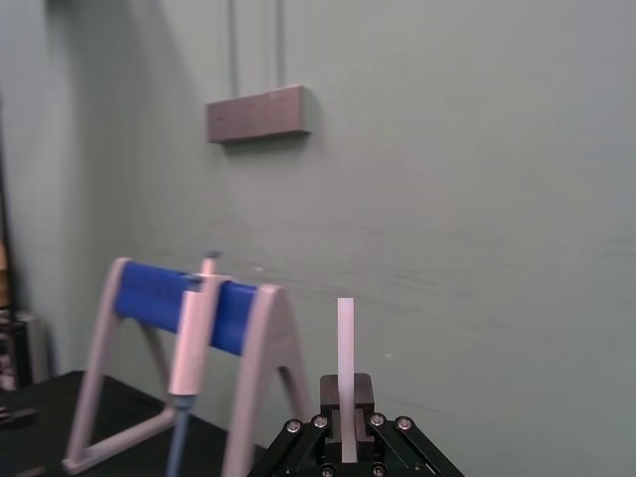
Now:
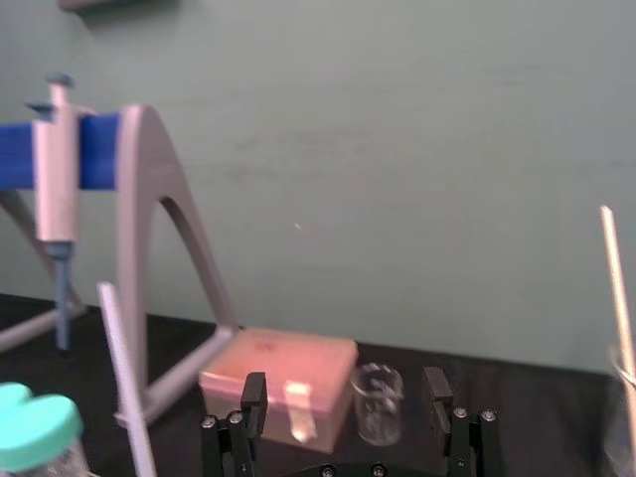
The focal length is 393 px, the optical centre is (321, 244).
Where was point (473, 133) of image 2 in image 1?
[591, 297]
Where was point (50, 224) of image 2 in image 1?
[181, 379]
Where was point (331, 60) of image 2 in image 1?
[440, 206]
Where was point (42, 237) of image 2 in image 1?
[173, 388]
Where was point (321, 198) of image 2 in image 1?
[417, 333]
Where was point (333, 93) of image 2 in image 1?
[439, 237]
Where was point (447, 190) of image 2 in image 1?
[558, 350]
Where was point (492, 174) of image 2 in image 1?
[613, 343]
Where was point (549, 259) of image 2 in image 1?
out of view
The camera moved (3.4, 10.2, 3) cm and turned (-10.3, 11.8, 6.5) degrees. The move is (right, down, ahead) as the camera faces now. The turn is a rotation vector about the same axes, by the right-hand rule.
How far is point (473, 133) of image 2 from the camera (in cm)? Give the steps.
Same point in image 1: (591, 297)
Lens distortion: small
Corrected for the turn = (591, 297) rotated by (10.3, -11.8, -6.5) degrees = (485, 201)
Shift in y = 201 - 133 = 68 px
Pixels from centre = 201 - 244 = -43 px
Depth = (focal length * move down - pixels from centre * move ahead) / shift = (393 * 10.2 - (-43) * 3) / 68 = (4008.6 - (-129)) / 68 = 4137.6 / 68 = 60.8 cm
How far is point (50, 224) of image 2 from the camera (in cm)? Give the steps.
Same point in image 1: (181, 379)
Lens distortion: small
Corrected for the turn = (181, 379) rotated by (10.3, -11.8, -6.5) degrees = (105, 333)
Shift in y = 333 - 224 = 109 px
Pixels from centre = 333 - 244 = 89 px
Depth = (focal length * move down - pixels from centre * move ahead) / shift = (393 * 10.2 - 89 * 3) / 109 = (4008.6 - 267) / 109 = 3741.6 / 109 = 34.3 cm
